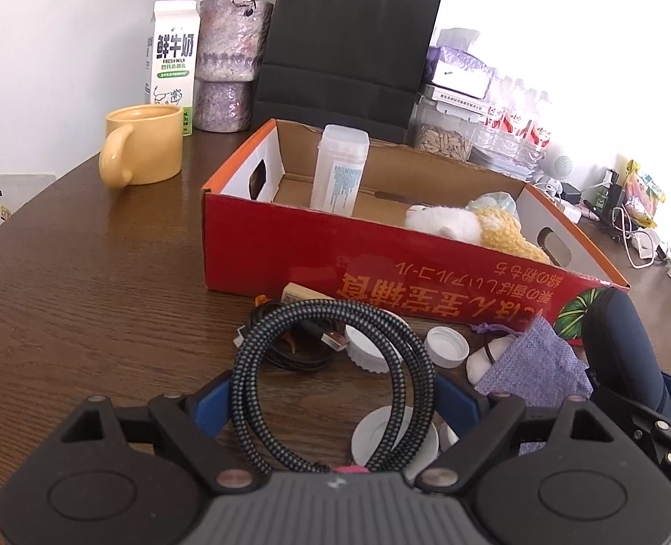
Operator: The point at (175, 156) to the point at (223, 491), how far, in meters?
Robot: Around 0.389 m.
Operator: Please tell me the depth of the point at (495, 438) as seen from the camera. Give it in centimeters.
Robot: About 7.0 cm from the camera.
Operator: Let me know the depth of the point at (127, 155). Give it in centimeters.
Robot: It's 31.0 cm away.
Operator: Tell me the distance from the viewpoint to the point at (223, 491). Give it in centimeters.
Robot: About 5.3 cm from the camera.
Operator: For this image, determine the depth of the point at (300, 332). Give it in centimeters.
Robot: That's 20.2 cm.
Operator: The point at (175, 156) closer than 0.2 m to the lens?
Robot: Nope
